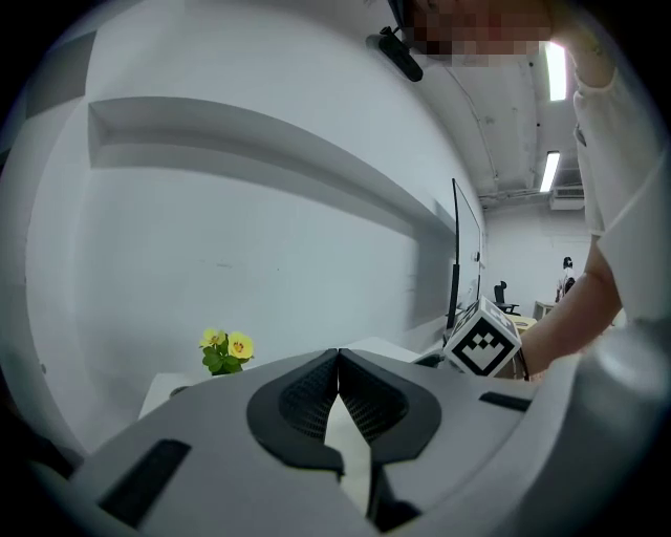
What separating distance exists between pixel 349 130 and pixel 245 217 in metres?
0.496

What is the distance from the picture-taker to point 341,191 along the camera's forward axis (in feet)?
2.224

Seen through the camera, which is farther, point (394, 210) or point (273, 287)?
point (394, 210)

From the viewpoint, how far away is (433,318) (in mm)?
1400

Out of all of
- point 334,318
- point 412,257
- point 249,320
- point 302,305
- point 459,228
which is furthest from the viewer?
point 412,257

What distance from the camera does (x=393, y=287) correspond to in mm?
943

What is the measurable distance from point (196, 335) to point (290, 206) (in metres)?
0.543

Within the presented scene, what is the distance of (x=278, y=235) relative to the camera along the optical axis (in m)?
0.532

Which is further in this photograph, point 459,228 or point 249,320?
point 459,228

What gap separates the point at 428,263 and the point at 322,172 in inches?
43.75

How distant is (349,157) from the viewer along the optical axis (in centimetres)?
51.4

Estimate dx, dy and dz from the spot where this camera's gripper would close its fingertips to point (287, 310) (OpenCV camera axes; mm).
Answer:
(-192, 106, 451)

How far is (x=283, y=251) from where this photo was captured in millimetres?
546

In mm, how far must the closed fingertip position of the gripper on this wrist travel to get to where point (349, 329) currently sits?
687

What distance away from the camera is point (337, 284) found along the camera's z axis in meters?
0.689

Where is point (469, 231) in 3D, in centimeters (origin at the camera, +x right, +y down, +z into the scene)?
(106.8, -29.9, 104.8)

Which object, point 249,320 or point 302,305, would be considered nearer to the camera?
point 249,320

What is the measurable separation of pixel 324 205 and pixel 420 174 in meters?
0.675

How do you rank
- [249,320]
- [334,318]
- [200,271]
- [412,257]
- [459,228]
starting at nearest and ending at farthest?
[200,271] < [249,320] < [334,318] < [459,228] < [412,257]

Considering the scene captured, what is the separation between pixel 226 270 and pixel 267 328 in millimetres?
245

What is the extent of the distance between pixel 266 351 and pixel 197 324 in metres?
0.254

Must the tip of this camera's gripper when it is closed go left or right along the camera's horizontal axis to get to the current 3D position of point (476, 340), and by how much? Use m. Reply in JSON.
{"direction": "right", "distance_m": 0.138}

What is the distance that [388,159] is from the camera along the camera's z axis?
62.4 cm

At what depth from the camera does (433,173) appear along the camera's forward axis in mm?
963

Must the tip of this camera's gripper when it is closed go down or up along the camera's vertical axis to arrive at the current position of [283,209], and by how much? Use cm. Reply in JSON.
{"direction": "up", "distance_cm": 26.7}

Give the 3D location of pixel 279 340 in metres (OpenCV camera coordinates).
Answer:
(-0.216, 0.270, 0.540)

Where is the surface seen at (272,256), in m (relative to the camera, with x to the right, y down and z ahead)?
(-0.226, -0.040, 0.522)
